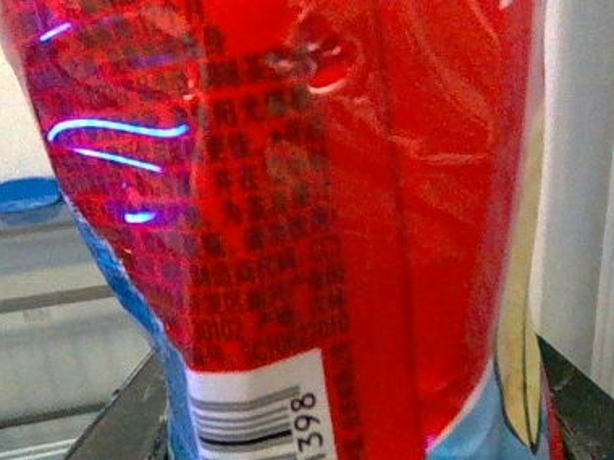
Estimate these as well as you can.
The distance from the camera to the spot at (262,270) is 6.2 cm.
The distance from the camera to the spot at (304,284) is 6.3 cm.
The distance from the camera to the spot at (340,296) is 6.4 cm.
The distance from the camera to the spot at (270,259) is 6.2 cm.
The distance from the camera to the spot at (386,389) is 6.6 cm.
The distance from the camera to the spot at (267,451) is 6.4 cm.
